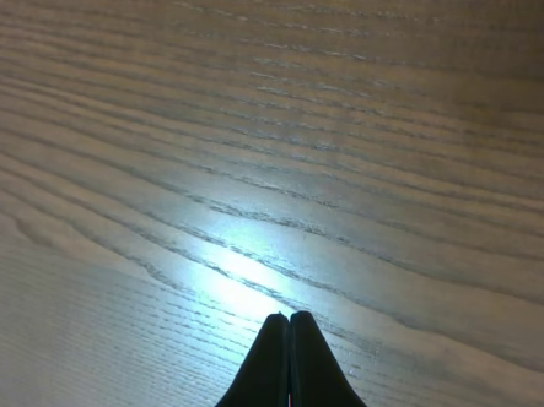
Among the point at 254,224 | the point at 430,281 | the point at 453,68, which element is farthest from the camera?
the point at 254,224

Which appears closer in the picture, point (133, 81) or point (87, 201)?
point (133, 81)

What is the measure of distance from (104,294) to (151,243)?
5.0 centimetres

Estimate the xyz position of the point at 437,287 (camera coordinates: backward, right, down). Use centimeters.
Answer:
(-16.9, 7.1, 3.6)

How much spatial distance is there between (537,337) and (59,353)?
0.267 meters

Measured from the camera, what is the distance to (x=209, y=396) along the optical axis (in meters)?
0.226

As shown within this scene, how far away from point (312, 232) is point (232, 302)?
5.9cm

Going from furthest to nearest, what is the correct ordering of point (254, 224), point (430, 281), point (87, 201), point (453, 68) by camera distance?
1. point (87, 201)
2. point (254, 224)
3. point (430, 281)
4. point (453, 68)

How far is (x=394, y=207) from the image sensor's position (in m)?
0.166

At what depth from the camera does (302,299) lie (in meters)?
0.191

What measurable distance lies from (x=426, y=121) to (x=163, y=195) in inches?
5.04

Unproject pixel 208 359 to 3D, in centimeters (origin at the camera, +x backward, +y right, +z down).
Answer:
(-21.9, -3.5, 8.5)

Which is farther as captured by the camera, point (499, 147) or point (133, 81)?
point (133, 81)

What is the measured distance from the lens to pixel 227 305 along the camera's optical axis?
206 mm

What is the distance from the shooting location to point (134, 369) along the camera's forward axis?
0.240m

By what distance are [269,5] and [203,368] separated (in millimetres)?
187

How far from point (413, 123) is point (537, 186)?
5.2cm

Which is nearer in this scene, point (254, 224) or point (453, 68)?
point (453, 68)

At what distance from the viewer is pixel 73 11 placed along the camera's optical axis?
0.194m

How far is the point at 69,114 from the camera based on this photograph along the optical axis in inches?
8.24

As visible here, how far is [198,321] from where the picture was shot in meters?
0.215

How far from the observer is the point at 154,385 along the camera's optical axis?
238 mm

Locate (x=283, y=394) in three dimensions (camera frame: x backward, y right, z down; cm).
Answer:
(-7.1, 0.2, 3.4)
